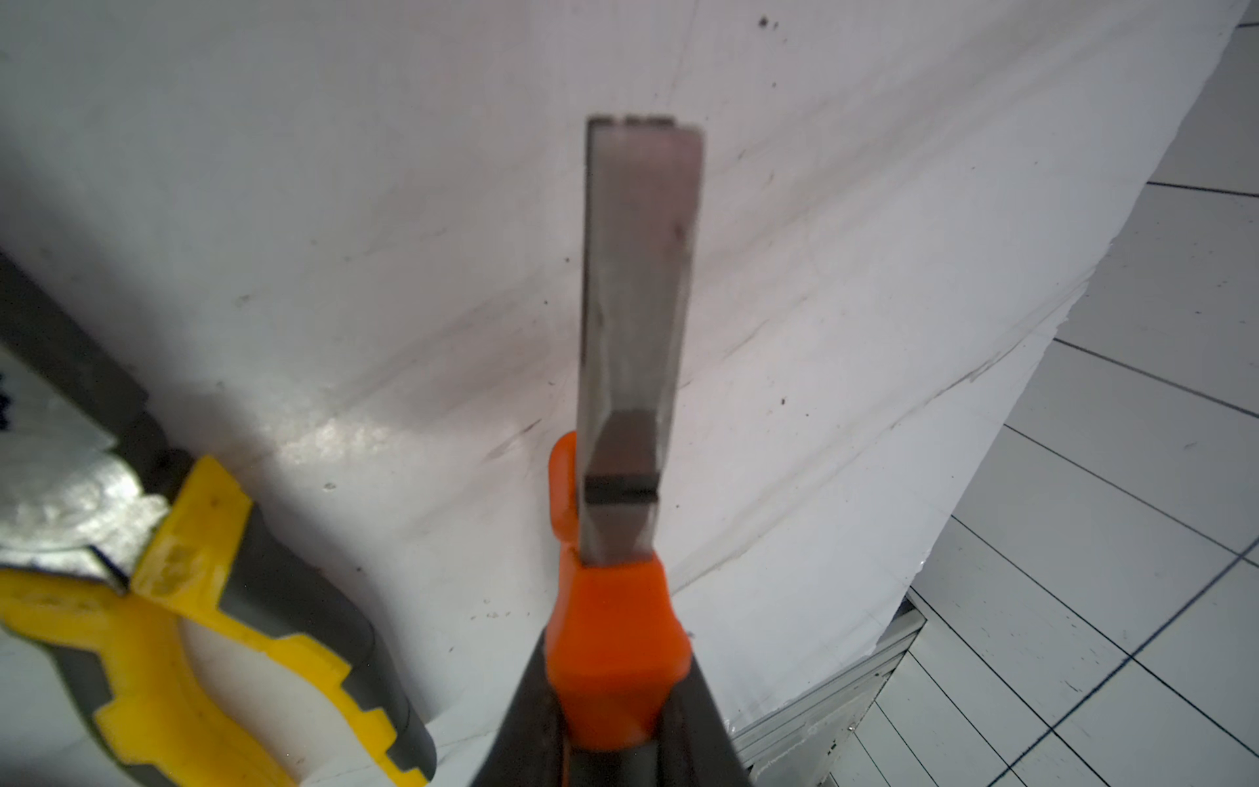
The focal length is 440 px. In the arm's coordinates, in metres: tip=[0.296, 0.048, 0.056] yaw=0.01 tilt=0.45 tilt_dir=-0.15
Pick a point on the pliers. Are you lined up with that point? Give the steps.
Pliers: pixel (138, 539)
Spot straight below the gripper: (552, 510)
Gap right in the picture ≈ -0.074 m
Gap up in the picture ≈ 0.037 m (measured parallel to the ground, though from here the point appears below the landing spot)
Picture right, in the arm's axes = (cos(yaw), sin(yaw)) = (cos(0.01), sin(0.01)) = (1.000, 0.010)
Picture up, in the arm's axes = (-sin(yaw), cos(yaw)) = (-0.010, 1.000)
Move = gap right · picture right + gap up · picture up = -0.074 · (1.000, 0.010) + 0.037 · (-0.010, 1.000) = (-0.074, 0.036) m
Target = tip + move = (0.296, 0.048) + (-0.074, 0.036) = (0.222, 0.084) m
Length of the move = √((-0.074)² + 0.036²) = 0.082 m
Lined up (within 0.02 m)? 0.082 ≥ 0.02, so no
